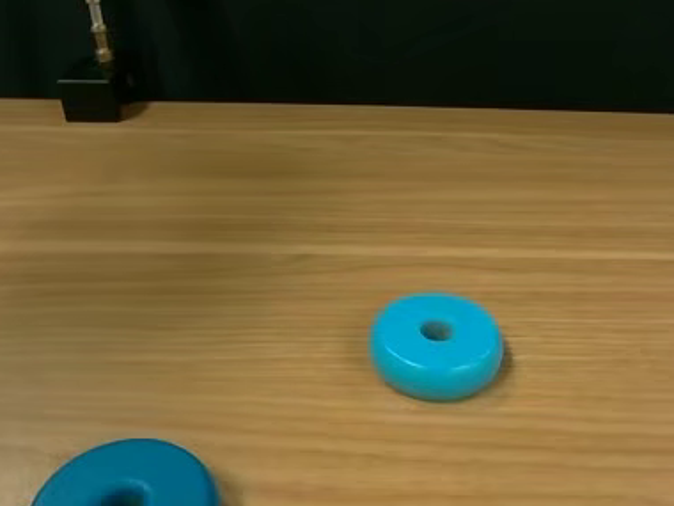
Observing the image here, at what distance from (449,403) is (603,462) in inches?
2.79

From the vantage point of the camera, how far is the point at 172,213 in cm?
45.7

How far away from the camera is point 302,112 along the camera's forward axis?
598 mm

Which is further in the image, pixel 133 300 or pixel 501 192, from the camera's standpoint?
pixel 501 192

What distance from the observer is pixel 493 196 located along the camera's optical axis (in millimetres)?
474

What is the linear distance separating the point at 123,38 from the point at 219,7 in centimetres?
10.3

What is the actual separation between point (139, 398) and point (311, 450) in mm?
85

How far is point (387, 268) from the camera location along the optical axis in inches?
15.79

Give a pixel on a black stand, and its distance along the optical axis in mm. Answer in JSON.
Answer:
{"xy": [91, 91], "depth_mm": 571}

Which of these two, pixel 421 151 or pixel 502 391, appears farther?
pixel 421 151

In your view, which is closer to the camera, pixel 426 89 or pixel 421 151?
pixel 421 151

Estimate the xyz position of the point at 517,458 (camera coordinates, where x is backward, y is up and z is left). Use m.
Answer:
(-0.282, -0.087, -0.076)

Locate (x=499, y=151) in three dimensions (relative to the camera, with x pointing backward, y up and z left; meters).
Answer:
(-0.533, 0.078, -0.126)

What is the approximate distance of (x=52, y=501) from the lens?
0.245 metres

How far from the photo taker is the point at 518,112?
599 mm

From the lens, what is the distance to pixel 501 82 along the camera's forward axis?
685 mm

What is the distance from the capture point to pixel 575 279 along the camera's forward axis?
391mm

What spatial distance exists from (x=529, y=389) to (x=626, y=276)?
0.397ft
